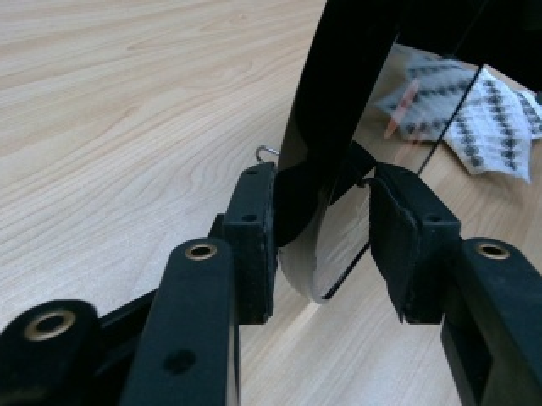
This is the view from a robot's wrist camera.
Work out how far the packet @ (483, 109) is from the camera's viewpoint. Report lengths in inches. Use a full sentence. The distance between the lens and the packet @ (483, 109) is 12.8 in.
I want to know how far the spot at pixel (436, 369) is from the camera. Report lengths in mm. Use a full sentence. The spot at pixel (436, 369) sits 189 mm from the camera.
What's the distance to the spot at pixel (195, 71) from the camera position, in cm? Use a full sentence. The spot at pixel (195, 71) sits 30.8 cm from the camera.
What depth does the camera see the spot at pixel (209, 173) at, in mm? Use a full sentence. The spot at pixel (209, 173) sits 243 mm from the camera.
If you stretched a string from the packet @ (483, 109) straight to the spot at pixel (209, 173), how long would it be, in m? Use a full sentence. In the real scene, the packet @ (483, 109) and the spot at pixel (209, 173) are separated by 0.260 m, point to point.
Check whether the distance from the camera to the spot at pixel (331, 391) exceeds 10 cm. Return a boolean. True
